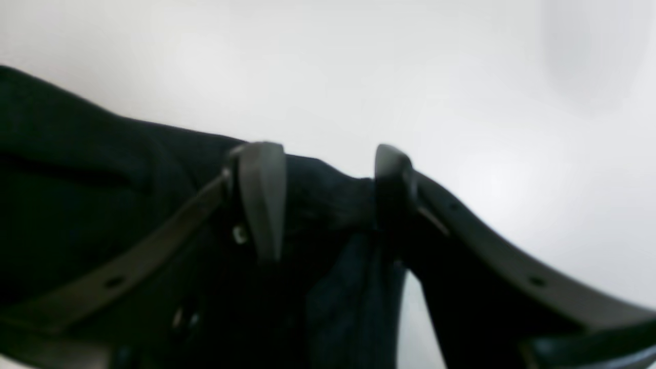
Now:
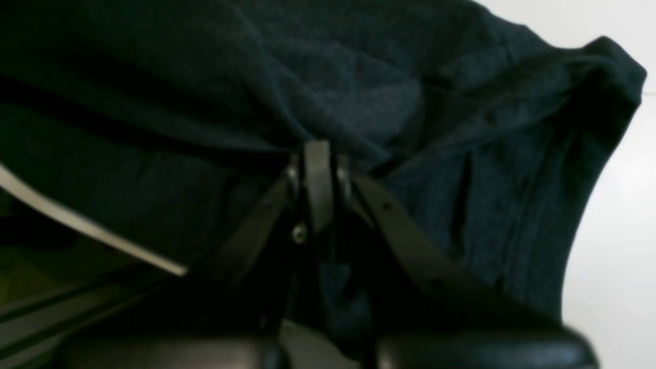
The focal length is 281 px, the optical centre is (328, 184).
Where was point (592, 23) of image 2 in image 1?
[410, 132]
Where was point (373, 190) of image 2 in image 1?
on the gripper
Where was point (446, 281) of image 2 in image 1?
on the gripper
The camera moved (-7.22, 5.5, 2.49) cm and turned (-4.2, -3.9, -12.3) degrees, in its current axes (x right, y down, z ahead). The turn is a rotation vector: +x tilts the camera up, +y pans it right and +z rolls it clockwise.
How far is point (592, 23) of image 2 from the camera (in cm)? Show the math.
In image 1: (410, 132)
Lens distortion: small
With the camera's turn undone = (410, 132) rotated by (4.2, 3.9, 12.3) degrees = (444, 131)
Parallax in x = 444 - 592 = -148 px
Pixels from centre = 444 - 328 = 116 px
Depth = (focal length · move right - pixels from centre · move ahead) / parallax = (281 · (-7.22) - 116 · 2.49) / (-148) = (-2028.82 - 288.84) / (-148) = -2317.66 / (-148) = 15.7 cm
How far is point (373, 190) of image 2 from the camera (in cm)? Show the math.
In image 1: it moves with the camera, so can't triangulate
Depth by eye ≈ 8.9 cm
